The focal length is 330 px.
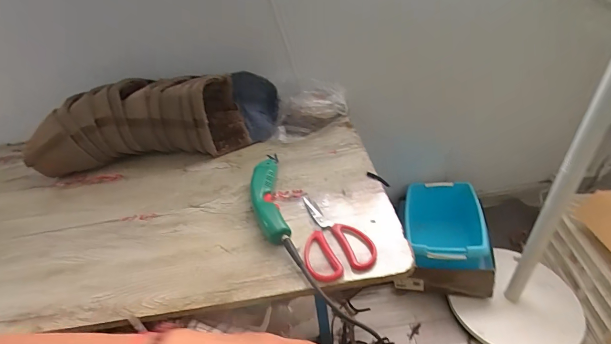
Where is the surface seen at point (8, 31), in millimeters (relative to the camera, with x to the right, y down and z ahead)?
(-915, -433, 1020)

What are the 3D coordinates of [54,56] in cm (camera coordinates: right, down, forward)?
(-79.6, -36.6, 104.7)

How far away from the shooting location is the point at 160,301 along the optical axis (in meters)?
0.481

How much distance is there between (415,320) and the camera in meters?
0.965

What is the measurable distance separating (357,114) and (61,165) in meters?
0.887

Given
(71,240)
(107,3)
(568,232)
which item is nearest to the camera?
(71,240)

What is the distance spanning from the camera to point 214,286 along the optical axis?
49.2cm

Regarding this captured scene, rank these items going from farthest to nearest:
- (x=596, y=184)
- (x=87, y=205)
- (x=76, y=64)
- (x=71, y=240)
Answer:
(x=596, y=184)
(x=76, y=64)
(x=87, y=205)
(x=71, y=240)

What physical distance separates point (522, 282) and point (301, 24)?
903 mm

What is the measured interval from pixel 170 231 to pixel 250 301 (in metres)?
0.224

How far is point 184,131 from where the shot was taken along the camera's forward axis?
763mm

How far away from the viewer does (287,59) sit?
0.875 metres

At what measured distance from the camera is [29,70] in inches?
40.17

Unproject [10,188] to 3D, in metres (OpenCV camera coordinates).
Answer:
(-0.712, 0.040, 0.799)

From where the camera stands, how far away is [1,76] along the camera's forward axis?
3.336 feet

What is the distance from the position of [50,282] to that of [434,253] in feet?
2.831

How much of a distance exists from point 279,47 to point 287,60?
0.080 m

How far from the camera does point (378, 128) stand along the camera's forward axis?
1282 mm

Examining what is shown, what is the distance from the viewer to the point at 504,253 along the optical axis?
43.39 inches

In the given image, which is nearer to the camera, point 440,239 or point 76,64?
point 76,64

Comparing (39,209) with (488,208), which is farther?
(488,208)

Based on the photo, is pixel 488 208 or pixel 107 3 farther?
pixel 488 208

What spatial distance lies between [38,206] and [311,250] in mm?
629
